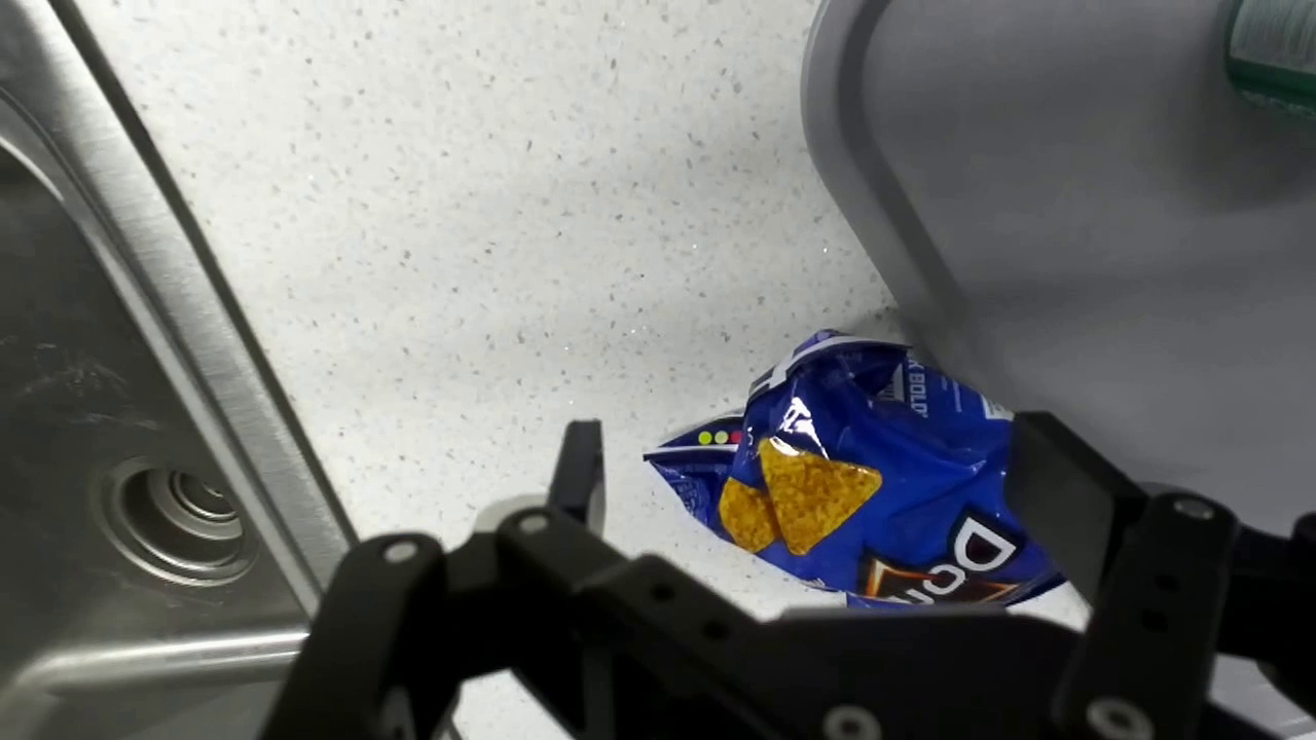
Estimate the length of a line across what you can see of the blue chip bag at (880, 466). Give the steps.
Physical size ≈ 9.2 cm
Opposite edges: (817, 586), (932, 369)
Apparent size = √((932 − 817)² + (586 − 369)²) = 246 px
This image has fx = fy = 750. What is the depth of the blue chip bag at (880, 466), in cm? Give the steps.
Depth = focal length × physical size ÷ apparent size = 750 × 9.2 ÷ 246 = 28.0 cm
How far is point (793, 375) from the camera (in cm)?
25.8
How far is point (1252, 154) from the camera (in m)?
0.247
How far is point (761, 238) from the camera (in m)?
0.272
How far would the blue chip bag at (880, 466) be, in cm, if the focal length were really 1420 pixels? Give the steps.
Depth = focal length × physical size ÷ apparent size = 1420 × 9.2 ÷ 246 = 53.1 cm
